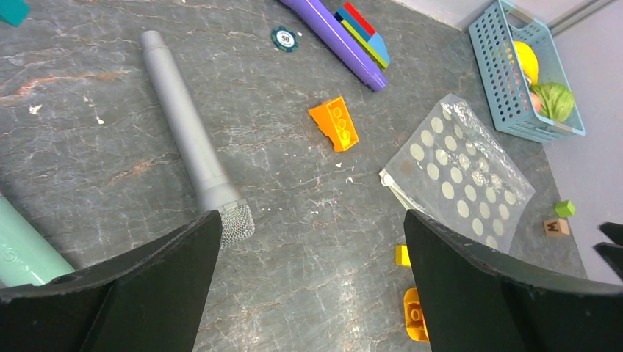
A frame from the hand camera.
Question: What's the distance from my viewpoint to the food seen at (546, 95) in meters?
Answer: Estimated at 0.660 m.

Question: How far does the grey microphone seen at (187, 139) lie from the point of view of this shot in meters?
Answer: 0.302 m from the camera.

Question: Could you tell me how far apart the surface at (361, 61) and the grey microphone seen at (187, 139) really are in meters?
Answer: My estimate is 0.284 m.

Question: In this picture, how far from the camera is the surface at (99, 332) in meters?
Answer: Roughly 0.065 m from the viewpoint.

